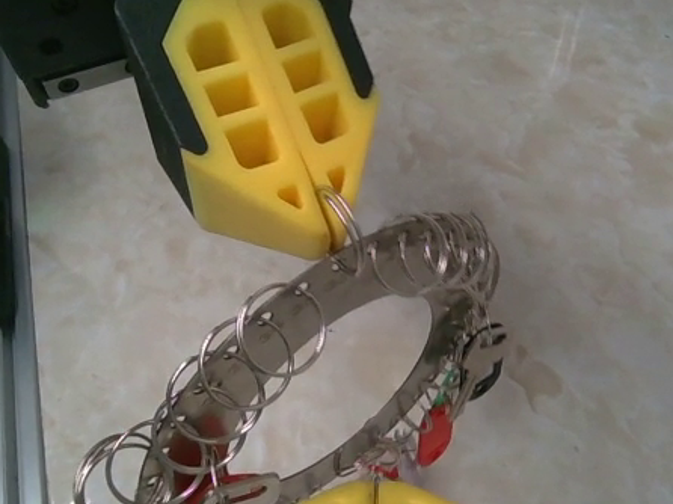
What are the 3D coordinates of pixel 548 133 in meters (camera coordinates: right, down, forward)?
(0.180, -0.100, 0.499)

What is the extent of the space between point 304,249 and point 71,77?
3.38 inches

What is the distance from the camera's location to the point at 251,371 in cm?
14.4

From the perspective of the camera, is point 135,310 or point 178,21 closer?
point 178,21

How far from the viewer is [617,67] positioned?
0.559 m

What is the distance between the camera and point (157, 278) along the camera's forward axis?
41.2cm

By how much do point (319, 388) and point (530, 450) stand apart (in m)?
0.126

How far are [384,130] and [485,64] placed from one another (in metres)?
0.142

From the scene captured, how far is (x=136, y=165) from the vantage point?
491mm

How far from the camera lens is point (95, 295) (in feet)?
1.328

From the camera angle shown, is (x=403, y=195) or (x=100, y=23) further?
(x=403, y=195)

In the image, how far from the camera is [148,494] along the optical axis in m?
0.153

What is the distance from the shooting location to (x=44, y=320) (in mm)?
392

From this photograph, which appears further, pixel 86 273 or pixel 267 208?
pixel 86 273

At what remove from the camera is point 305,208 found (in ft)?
0.461

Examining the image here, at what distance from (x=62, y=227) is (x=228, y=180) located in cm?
35.9

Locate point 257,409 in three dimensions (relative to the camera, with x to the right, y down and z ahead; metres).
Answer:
(-0.020, 0.040, 0.148)

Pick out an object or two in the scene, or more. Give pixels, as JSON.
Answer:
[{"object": "grey band", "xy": [325, 285]}]
